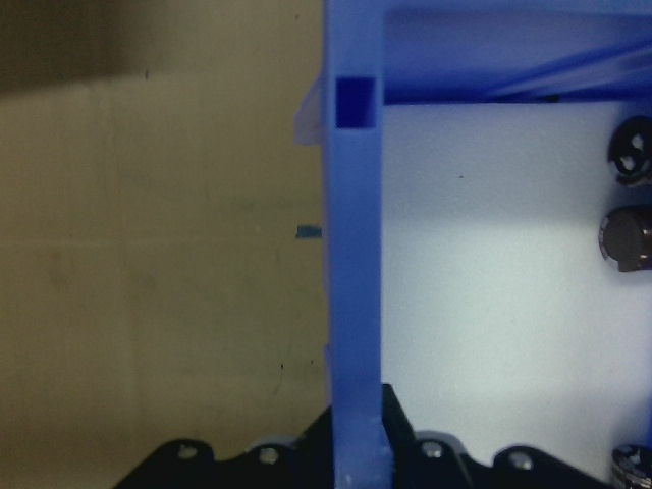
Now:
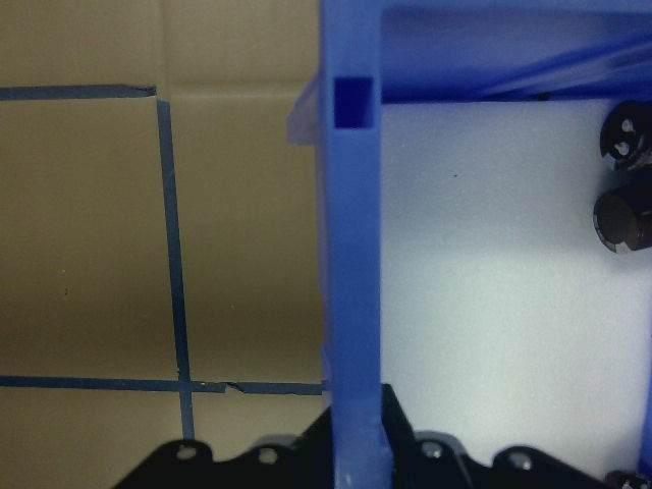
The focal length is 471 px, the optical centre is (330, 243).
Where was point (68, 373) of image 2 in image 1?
out of view
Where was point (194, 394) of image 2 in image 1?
out of view
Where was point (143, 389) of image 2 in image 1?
out of view
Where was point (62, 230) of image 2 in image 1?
out of view
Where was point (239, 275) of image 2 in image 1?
out of view
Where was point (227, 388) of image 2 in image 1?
out of view
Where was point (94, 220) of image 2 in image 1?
out of view
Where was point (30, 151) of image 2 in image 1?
out of view
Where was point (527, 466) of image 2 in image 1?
on the gripper
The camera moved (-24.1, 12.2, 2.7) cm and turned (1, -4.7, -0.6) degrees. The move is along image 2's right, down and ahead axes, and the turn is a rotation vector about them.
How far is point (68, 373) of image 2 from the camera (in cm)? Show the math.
Match in image 1: out of view, so can't triangulate
Estimated depth ≈ 40.1 cm
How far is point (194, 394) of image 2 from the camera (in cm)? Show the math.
Match in image 1: out of view, so can't triangulate
Estimated depth ≈ 39.4 cm
